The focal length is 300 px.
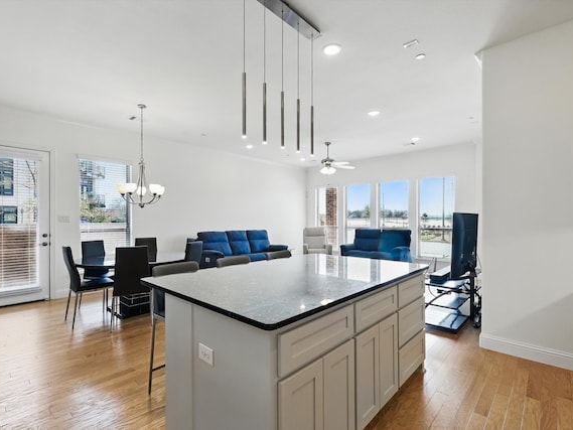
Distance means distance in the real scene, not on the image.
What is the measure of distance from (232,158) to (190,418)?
6.37 metres

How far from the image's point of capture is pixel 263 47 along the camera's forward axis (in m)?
2.81

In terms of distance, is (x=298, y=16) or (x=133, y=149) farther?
(x=133, y=149)

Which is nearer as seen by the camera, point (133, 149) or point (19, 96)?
point (19, 96)

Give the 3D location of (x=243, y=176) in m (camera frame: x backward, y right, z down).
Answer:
(-7.65, -1.10, -0.97)

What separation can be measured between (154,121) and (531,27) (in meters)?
4.81

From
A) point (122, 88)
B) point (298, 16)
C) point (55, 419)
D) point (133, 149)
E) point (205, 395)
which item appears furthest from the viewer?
point (133, 149)

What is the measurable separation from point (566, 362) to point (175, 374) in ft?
10.1

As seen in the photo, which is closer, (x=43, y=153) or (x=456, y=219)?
(x=456, y=219)

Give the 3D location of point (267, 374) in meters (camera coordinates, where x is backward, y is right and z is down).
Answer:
(-1.22, -0.08, 0.64)

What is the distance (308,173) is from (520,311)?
23.7 feet

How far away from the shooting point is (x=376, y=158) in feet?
26.5

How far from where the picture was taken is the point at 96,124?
504 cm

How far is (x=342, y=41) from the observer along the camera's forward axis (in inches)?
107

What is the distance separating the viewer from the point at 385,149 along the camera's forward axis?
7126 millimetres

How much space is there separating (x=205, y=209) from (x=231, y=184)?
0.95 meters

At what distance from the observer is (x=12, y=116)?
4381mm

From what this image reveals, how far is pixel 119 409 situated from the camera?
2042mm

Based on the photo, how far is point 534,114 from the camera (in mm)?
2707

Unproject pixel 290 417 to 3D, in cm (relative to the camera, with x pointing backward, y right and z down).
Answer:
(-128, 2, 85)

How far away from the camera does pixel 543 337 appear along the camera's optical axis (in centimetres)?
266

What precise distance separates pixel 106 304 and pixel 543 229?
519cm

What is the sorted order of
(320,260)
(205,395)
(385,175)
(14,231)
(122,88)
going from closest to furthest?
(205,395), (320,260), (122,88), (14,231), (385,175)
